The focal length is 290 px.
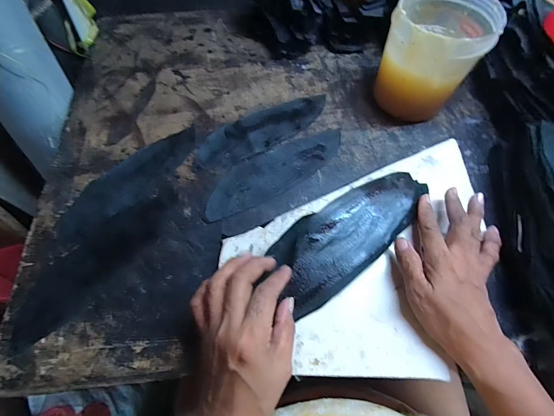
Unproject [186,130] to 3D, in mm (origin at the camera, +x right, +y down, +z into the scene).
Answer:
(-134, -115, 422)

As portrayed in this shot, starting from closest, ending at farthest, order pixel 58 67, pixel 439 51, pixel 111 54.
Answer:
pixel 439 51
pixel 58 67
pixel 111 54

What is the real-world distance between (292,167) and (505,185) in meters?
0.26

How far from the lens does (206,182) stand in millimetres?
378

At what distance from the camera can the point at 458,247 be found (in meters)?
0.28

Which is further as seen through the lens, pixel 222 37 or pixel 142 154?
pixel 222 37

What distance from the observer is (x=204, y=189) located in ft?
1.23

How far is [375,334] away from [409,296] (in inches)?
1.91

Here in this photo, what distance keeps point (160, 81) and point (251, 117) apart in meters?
0.17

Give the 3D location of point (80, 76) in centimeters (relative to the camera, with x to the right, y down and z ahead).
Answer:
(-32.6, -21.9, 47.4)

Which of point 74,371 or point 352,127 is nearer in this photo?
point 74,371

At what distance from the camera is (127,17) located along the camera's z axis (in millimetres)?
548

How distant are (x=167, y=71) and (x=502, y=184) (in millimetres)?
518

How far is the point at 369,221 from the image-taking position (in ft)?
1.00

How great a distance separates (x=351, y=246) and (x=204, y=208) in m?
0.19

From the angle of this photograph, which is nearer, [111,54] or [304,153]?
[304,153]

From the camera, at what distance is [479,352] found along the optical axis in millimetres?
240

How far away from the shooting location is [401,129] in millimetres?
420

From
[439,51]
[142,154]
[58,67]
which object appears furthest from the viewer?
[58,67]

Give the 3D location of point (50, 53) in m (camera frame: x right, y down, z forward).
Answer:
(-0.340, -0.230, 0.428)

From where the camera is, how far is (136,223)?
349mm

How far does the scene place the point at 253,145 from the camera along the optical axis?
16.00 inches

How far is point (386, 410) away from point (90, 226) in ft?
1.23
